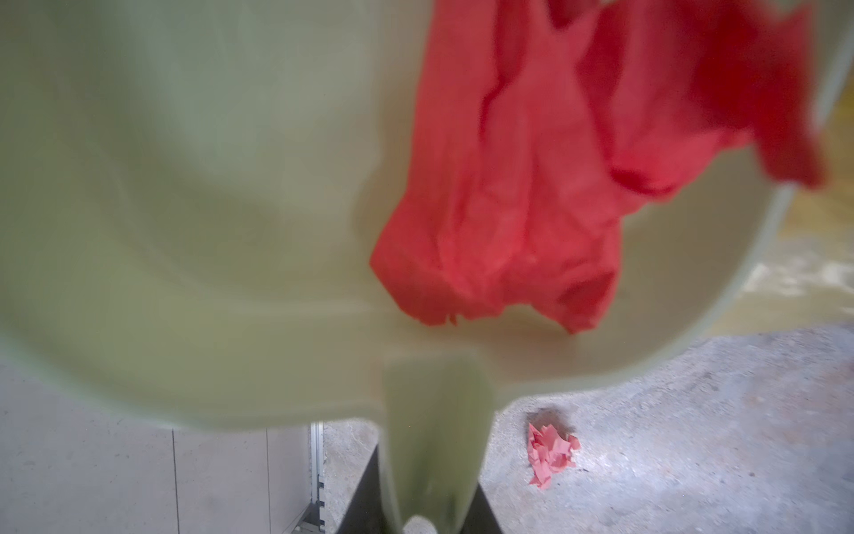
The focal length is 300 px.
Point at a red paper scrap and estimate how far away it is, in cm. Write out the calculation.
Position in the image: (549, 449)
Edges: (528, 456), (571, 458)
Size in pixels = sqrt((571 - 528)**2 + (458 - 456)**2) = 43 px
True size ~ 4.7 cm
Distance from the camera = focal length * true size / size in pixels = 300 * 4.7 / 43 = 32.8 cm
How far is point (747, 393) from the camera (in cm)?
28.9
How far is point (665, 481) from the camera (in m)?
0.314
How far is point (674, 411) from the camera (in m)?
0.308
